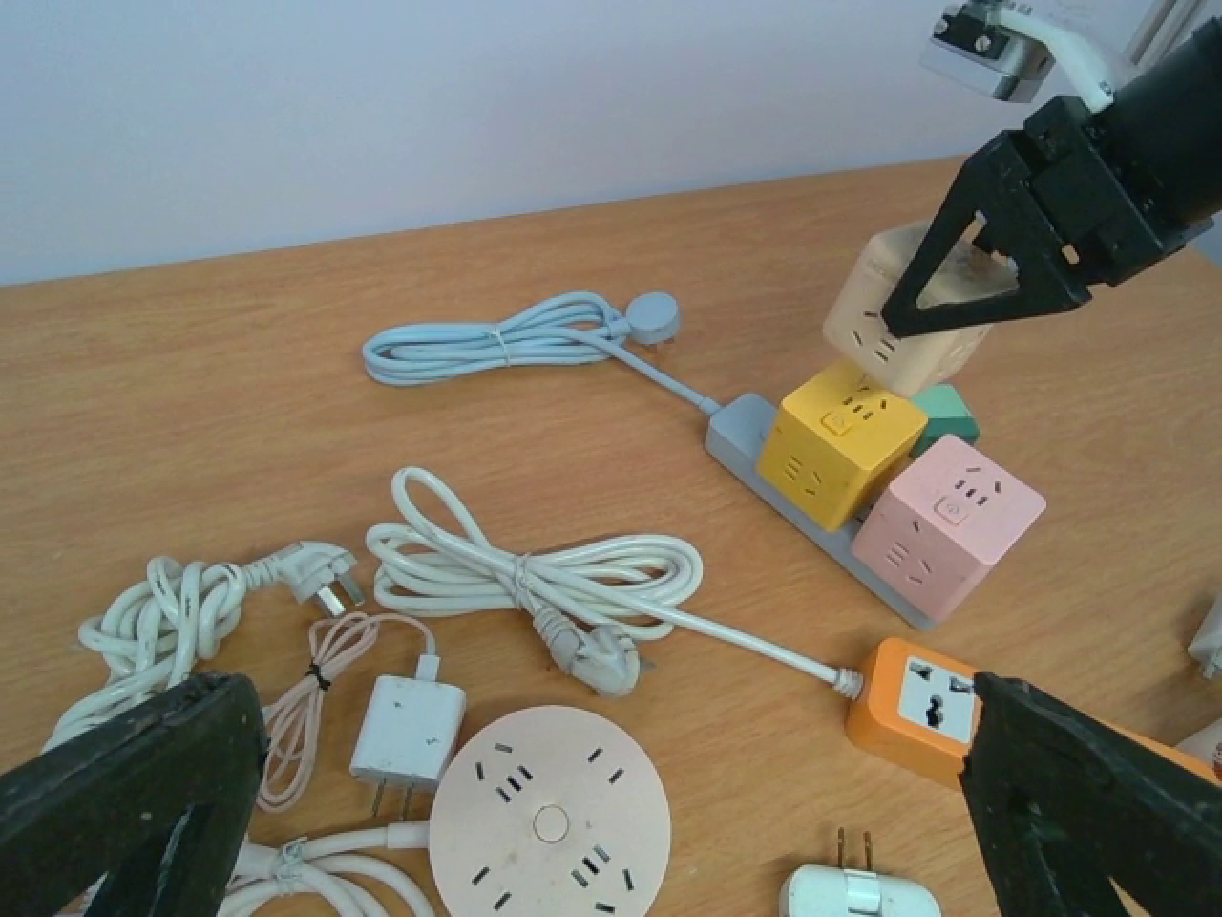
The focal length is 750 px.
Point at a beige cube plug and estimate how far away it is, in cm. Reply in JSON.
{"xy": [905, 363], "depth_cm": 33.6}
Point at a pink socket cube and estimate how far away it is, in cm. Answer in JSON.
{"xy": [951, 511], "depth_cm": 35.2}
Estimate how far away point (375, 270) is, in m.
0.570
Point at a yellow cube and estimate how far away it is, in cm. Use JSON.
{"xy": [842, 434], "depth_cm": 37.9}
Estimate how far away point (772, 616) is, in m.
0.409
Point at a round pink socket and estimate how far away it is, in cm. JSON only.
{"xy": [548, 822], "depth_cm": 30.8}
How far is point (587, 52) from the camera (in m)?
0.549
